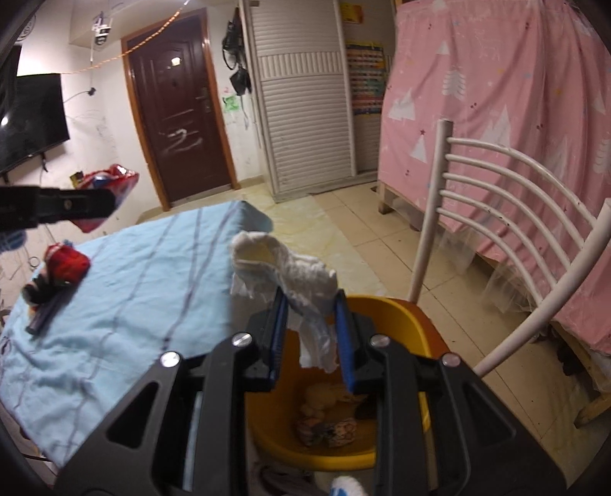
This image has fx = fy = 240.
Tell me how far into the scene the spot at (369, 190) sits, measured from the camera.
200.6 centimeters
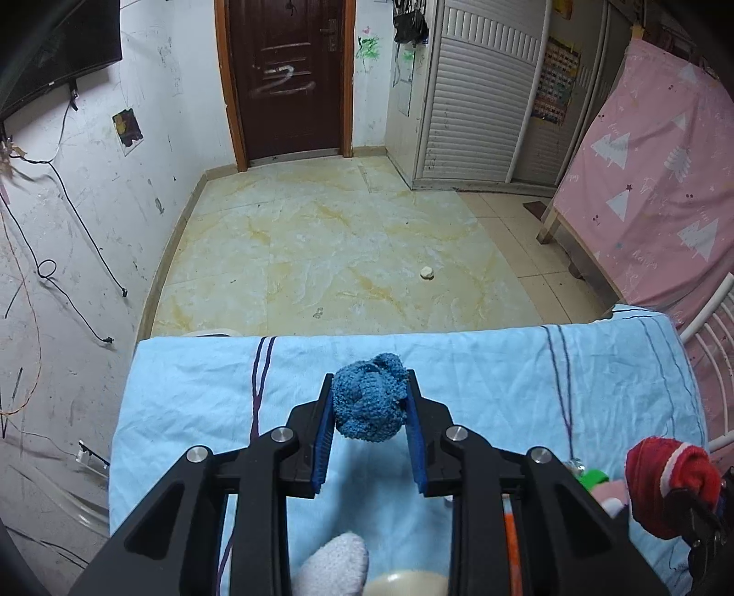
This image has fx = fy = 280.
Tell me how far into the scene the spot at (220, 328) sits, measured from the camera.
105.8 centimeters
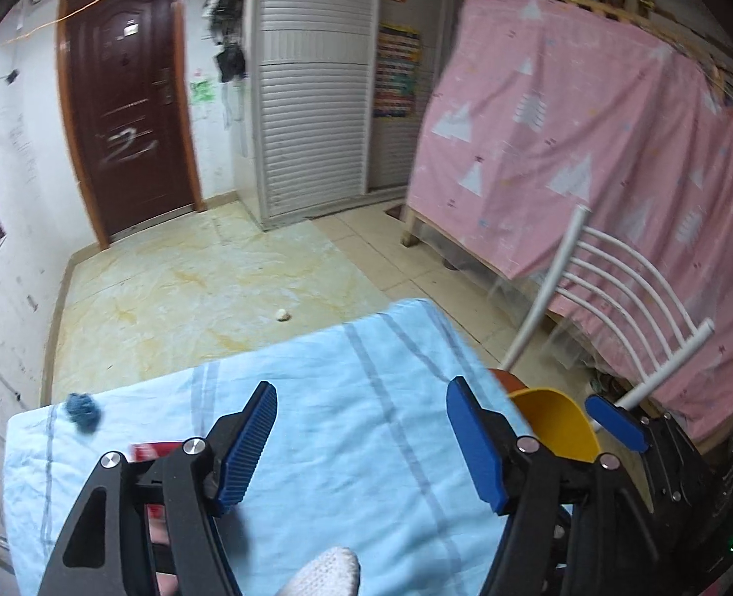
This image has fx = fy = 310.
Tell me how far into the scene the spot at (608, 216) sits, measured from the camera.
88.0 centimeters
